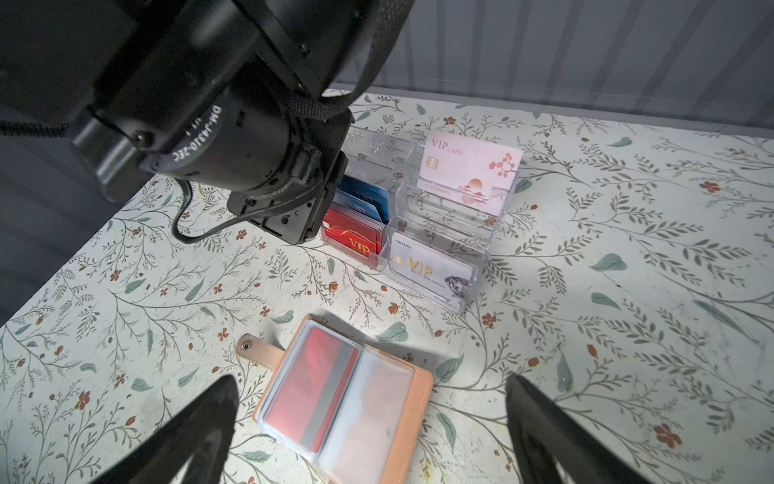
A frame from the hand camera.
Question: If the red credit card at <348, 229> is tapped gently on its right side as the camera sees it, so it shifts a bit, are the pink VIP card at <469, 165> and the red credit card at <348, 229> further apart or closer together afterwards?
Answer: further apart

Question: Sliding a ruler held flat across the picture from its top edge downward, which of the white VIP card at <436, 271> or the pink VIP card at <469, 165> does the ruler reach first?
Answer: the pink VIP card

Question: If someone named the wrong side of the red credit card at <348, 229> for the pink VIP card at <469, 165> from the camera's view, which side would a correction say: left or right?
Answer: right

